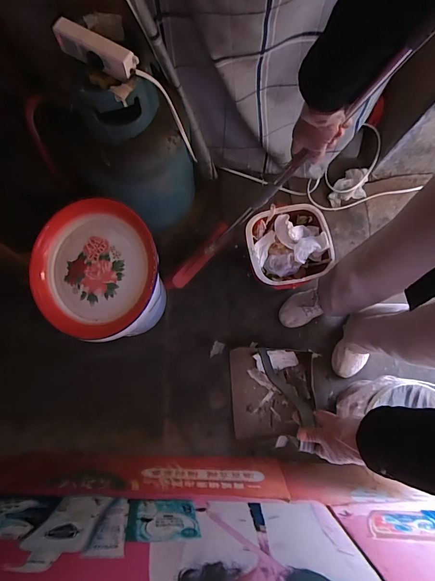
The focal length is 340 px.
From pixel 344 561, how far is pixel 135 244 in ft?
2.52

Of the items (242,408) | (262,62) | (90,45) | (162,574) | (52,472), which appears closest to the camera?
(162,574)

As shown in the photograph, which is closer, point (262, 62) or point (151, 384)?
point (262, 62)

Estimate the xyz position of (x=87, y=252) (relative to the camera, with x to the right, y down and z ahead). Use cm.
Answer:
(-33.0, -9.7, 86.6)

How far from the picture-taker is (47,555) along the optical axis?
57.9 centimetres

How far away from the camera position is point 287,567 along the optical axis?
22.93 inches

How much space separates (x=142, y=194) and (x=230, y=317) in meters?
0.52

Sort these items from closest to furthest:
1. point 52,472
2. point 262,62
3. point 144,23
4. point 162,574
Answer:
1. point 162,574
2. point 144,23
3. point 262,62
4. point 52,472

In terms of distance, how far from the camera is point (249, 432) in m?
1.10

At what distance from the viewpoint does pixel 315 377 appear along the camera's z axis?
1.13 metres

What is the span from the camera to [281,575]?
21.90 inches

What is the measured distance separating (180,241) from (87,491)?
789mm

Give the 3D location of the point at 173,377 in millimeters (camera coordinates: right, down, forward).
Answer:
(-150, 298, 1165)

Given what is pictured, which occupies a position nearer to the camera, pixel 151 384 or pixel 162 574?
pixel 162 574

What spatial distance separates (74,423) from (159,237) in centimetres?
66.4

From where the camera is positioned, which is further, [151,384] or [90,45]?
[151,384]

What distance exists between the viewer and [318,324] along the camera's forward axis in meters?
1.21

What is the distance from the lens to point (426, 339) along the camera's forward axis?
2.107ft

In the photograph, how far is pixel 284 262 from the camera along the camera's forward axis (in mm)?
1015

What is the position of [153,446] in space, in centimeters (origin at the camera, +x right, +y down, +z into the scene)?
(-20.0, 48.7, 107.0)

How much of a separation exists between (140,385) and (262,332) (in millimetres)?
452

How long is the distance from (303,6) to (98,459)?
1.25 meters

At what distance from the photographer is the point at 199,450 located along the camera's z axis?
1091 millimetres
